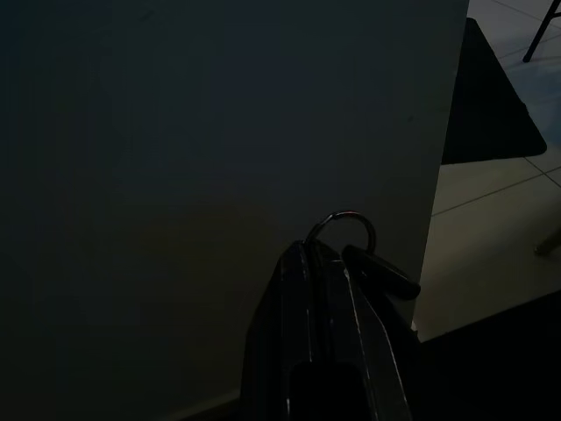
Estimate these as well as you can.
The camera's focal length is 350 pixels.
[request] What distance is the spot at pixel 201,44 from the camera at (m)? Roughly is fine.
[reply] approximately 0.23 m
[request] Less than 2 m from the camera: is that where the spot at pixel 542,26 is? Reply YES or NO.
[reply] YES
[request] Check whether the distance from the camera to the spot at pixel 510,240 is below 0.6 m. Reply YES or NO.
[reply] NO
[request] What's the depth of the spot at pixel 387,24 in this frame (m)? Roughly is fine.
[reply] approximately 0.25 m
